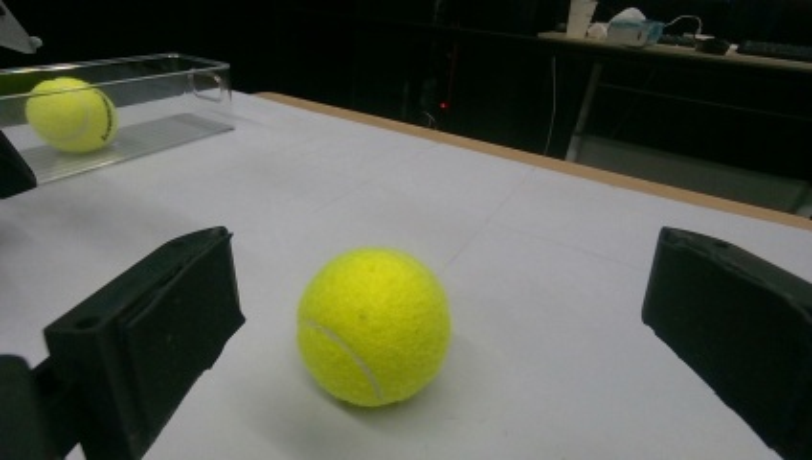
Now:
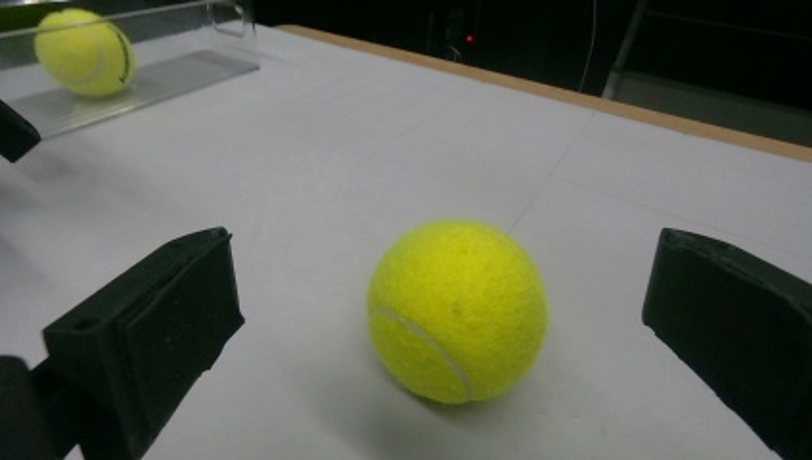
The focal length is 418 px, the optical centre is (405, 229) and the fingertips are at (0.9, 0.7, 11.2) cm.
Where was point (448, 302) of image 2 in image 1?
[356, 309]
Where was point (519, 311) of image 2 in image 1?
[417, 318]
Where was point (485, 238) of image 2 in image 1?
[392, 259]
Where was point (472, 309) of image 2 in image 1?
[375, 315]
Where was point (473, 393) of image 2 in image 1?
[381, 392]
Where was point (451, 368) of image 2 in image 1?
[358, 367]
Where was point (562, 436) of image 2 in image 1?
[468, 437]
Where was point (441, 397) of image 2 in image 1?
[355, 397]
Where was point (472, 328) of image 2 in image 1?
[374, 331]
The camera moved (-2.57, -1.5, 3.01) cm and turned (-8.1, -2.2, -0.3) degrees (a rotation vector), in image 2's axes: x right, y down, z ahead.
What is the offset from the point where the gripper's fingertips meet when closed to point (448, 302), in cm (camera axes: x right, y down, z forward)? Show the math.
Match in image 1: (356, 309)
Lens distortion: small
Corrected for the turn = (356, 309) rotated by (8.1, 2.2, 0.3) degrees = (373, 249)
Disparity in x = 373 - 448 = -75 px
Pixels from centre = 373 - 405 = -32 px
Depth = (focal length × move right - pixels from centre × move ahead) / disparity = (418 × (-2.57) - (-32) × 3.01) / (-75) = (-1074.26 - (-96.32)) / (-75) = -977.94 / (-75) = 13.0 cm
Right of the camera = (x - centre x) × depth / focal length = (448 - 405) × 13.0 / 418 = 1.3 cm
Down from the camera = (y - centre y) × depth / focal length = (302 - 229) × 13.0 / 418 = 2.3 cm
From the fingertips = (right, down, depth) - fingertips = (1.3, 2.3, 13.0) - (0.9, 0.7, 11.2) = (0.4, 1.6, 1.8) cm
Would the fingertips close on that exact spot? no
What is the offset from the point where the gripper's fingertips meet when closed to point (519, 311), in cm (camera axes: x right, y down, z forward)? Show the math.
Match in image 1: (417, 318)
Lens distortion: small
Corrected for the turn = (417, 318) rotated by (8.1, 2.2, 0.3) degrees = (432, 258)
Disparity in x = 432 - 519 = -87 px
Pixels from centre = 432 - 405 = 27 px
Depth = (focal length × move right - pixels from centre × move ahead) / disparity = (418 × (-2.57) - 27 × 3.01) / (-87) = (-1074.26 - 81.27) / (-87) = -1155.53 / (-87) = 13.3 cm
Right of the camera = (x - centre x) × depth / focal length = (519 - 405) × 13.3 / 418 = 3.6 cm
Down from the camera = (y - centre y) × depth / focal length = (311 - 229) × 13.3 / 418 = 2.6 cm
From the fingertips = (right, down, depth) - fingertips = (3.6, 2.6, 13.3) - (0.9, 0.7, 11.2) = (2.7, 1.9, 2.1) cm
Would the fingertips close on that exact spot? no
